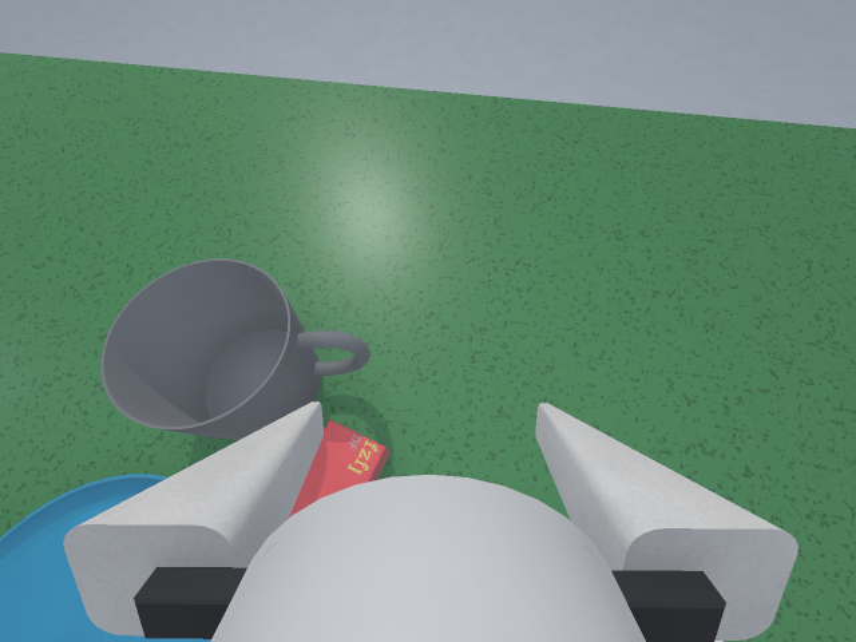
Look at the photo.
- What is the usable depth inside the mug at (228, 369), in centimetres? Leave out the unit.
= 8.6
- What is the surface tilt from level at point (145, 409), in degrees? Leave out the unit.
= 87
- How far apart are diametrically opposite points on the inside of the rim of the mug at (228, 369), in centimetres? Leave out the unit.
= 9.7
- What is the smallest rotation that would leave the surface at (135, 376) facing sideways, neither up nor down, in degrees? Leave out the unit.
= 4
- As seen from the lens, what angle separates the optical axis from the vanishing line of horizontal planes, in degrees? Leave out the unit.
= 65
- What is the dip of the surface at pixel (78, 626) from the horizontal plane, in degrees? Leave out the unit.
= 0
